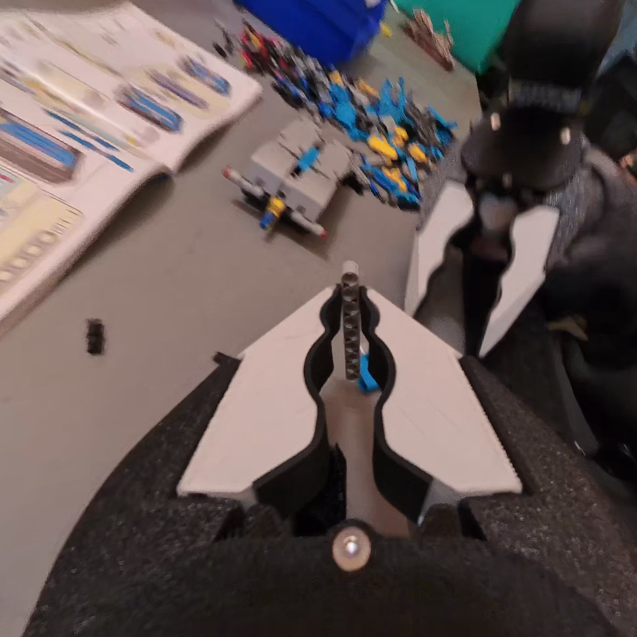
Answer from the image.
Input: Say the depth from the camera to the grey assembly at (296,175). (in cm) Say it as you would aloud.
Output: twenty-five centimetres
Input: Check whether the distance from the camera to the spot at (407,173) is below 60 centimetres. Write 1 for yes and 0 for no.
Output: 1
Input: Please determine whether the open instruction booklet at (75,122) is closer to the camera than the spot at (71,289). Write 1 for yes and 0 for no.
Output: 0
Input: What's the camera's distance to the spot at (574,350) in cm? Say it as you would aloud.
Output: thirty-six centimetres
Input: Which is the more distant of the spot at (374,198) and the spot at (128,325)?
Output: the spot at (374,198)
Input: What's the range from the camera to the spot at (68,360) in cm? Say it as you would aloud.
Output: sixteen centimetres
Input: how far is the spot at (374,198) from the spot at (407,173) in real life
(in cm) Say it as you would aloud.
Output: nine centimetres
